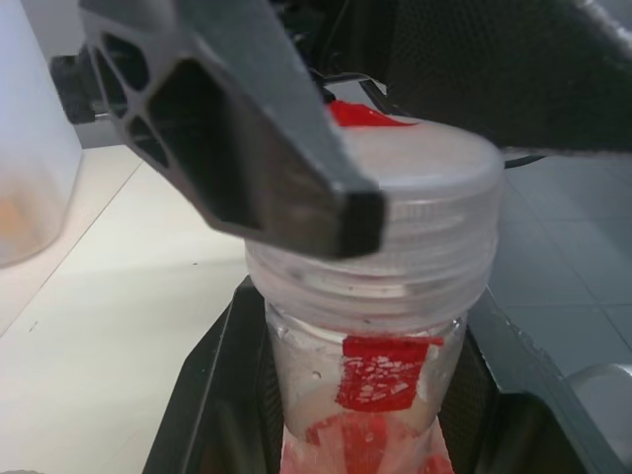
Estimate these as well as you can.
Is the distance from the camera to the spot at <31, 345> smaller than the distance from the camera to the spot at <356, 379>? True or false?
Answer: false
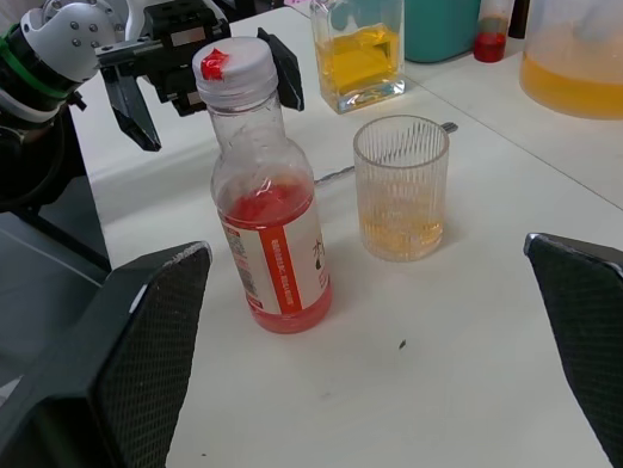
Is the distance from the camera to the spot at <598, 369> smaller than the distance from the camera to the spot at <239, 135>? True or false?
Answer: true
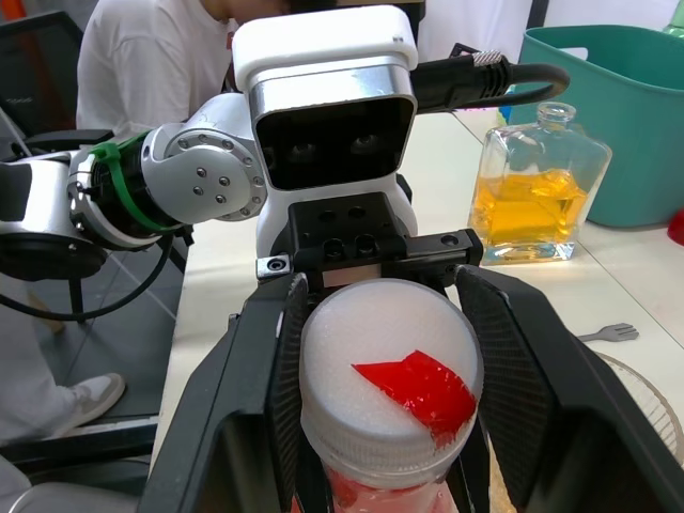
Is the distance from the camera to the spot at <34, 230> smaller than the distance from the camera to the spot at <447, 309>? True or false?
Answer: false
